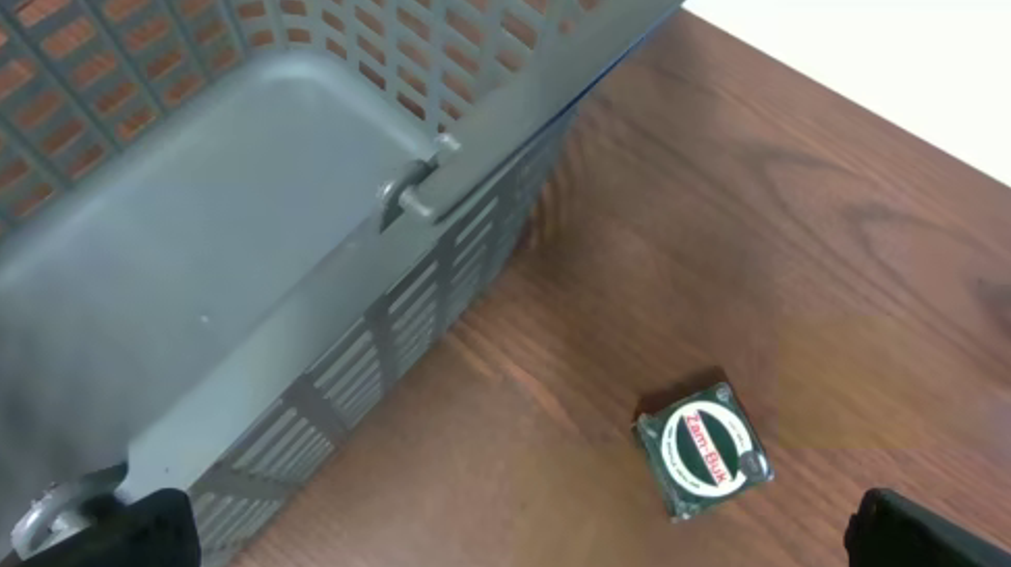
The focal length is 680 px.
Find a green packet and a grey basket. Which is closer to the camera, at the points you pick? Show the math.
Green packet: at (700, 439), depth ≈ 40.1 cm
Grey basket: at (214, 115), depth ≈ 47.2 cm
Depths: 40.1 < 47.2
Closer to the camera: green packet
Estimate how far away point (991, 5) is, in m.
0.431
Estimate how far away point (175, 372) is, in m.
0.406
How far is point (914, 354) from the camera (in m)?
0.460
